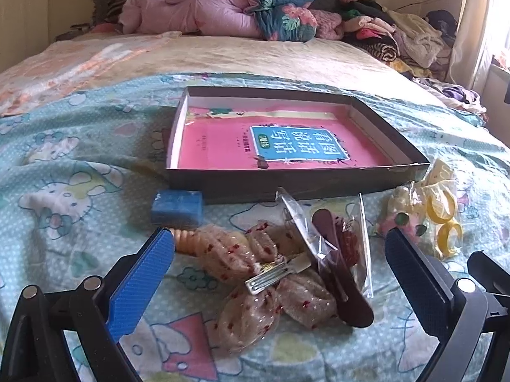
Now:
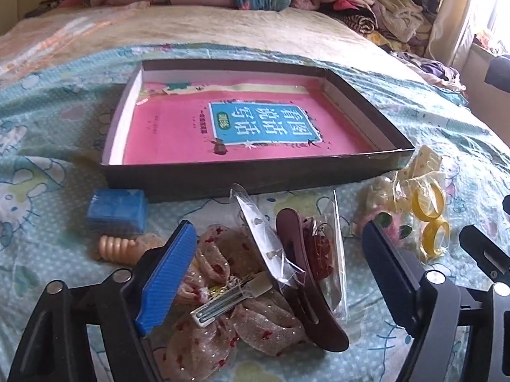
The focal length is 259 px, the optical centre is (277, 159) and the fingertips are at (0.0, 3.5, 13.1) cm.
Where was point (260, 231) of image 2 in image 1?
[302, 222]
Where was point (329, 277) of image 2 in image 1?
[357, 263]
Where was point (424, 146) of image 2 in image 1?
[438, 159]
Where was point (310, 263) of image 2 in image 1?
[341, 251]
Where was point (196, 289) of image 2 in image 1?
[249, 264]
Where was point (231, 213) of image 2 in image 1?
[275, 213]
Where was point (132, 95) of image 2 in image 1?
[181, 117]
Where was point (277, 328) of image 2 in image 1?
[314, 299]
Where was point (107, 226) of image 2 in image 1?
[169, 219]
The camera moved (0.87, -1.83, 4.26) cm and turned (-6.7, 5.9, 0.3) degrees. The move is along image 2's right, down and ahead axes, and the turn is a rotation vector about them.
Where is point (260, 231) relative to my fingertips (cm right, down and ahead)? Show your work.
In image 1: (302, 222)
Lens distortion: small
Without the rotation = (302, 222) rotated by (6.7, -5.9, -0.3) degrees = (275, 190)
Disparity in y = 190 - 231 = -41 px
Pixels from centre = 190 - 159 = 31 px
Depth = (focal length * move down - pixels from centre * move ahead) / disparity = (259 * (-1.83) - 31 * 4.26) / (-41) = (-473.97 - 132.06) / (-41) = -606.03 / (-41) = 14.8 cm
Right of the camera = (x - centre x) * depth / focal length = (260 - 277) * 14.8 / 259 = -1.0 cm
Down from the camera = (y - centre y) * depth / focal length = (231 - 159) * 14.8 / 259 = 4.1 cm
Offset = (right, down, depth) - fingertips = (-1.0, 4.1, 14.8) - (0.0, 3.5, 13.1) = (-1.0, 0.6, 1.7) cm
Between the fingers? maybe
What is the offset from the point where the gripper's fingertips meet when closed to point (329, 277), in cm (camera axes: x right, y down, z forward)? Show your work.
In image 1: (357, 263)
Lens distortion: large, but it mostly cancels out here
Without the rotation = (357, 263) rotated by (6.7, -5.9, -0.3) degrees = (327, 227)
Disparity in y = 227 - 277 = -50 px
Pixels from centre = 227 - 159 = 68 px
Depth = (focal length * move down - pixels from centre * move ahead) / disparity = (259 * (-1.83) - 68 * 4.26) / (-50) = (-473.97 - 289.68) / (-50) = -763.65 / (-50) = 15.3 cm
Right of the camera ≈ 3.4 cm
Down from the camera ≈ 7.7 cm
Offset = (right, down, depth) - fingertips = (3.4, 7.7, 15.3) - (0.0, 3.5, 13.1) = (3.4, 4.2, 2.2) cm
Between the fingers? no
